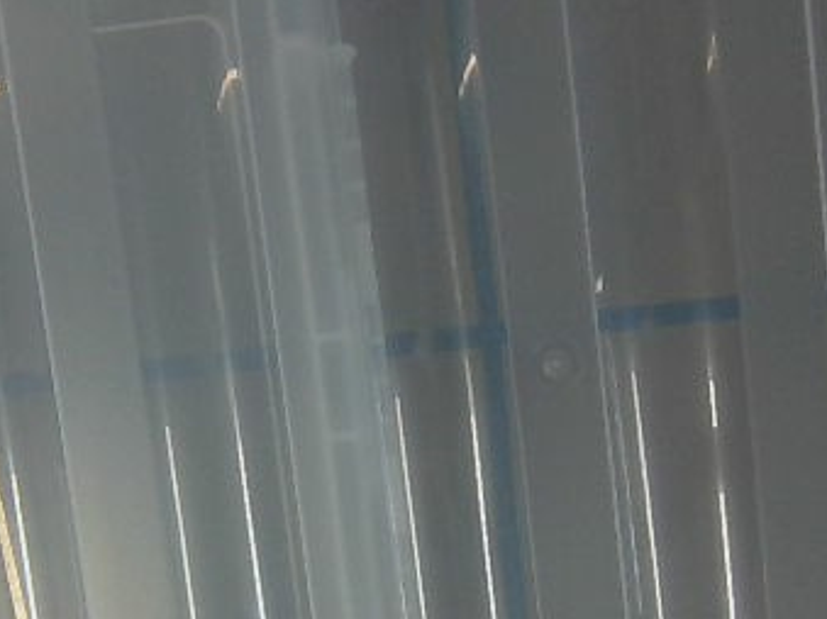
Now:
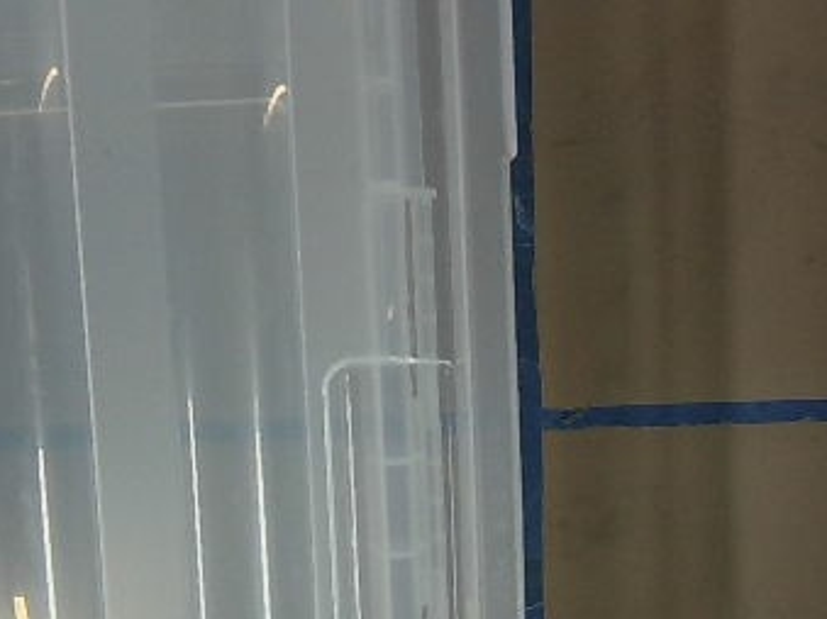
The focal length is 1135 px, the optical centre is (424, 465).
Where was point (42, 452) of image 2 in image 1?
[3, 400]
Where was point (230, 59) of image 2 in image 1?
out of view
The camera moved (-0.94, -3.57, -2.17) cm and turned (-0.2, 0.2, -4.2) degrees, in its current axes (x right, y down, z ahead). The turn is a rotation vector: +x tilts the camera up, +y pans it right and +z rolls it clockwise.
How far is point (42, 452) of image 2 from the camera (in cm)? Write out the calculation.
Same point in image 1: (3, 400)
Lens distortion: small
Corrected for the turn = (3, 400) rotated by (0.2, -0.2, 4.2) degrees = (4, 365)
Disparity in y = 365 − 452 = -87 px
Pixels from centre = 365 − 465 = -100 px
Depth = (focal length × move down − pixels from centre × move ahead) ÷ disparity = (1135 × (-3.57) − (-100) × (-2.17)) ÷ (-87) = (-4051.95 − 217) ÷ (-87) = -4268.95 ÷ (-87) = 49.1 cm
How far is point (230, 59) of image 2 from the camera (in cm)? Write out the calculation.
Same point in image 1: out of view, so can't triangulate
Estimated depth ≈ 48.1 cm
